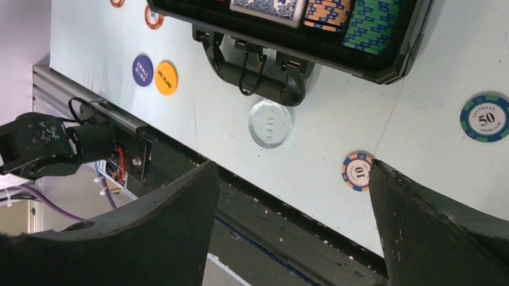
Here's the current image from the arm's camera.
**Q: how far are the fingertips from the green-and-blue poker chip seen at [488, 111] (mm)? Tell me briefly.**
I estimate 198 millimetres.

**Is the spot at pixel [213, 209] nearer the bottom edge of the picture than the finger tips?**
Yes.

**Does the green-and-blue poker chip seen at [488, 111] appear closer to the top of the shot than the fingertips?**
Yes.

